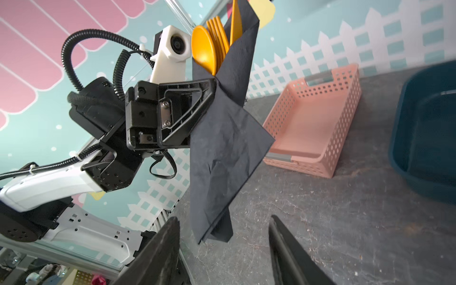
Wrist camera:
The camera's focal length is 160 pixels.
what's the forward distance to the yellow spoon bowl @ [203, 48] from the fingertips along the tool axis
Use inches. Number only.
4.3
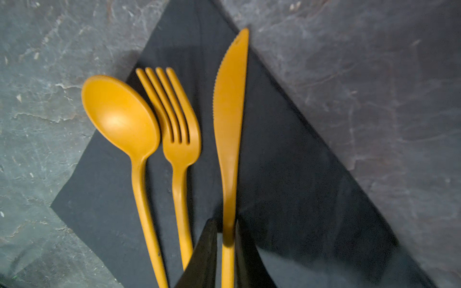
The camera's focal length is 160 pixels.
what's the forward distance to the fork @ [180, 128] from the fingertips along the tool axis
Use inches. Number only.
0.6
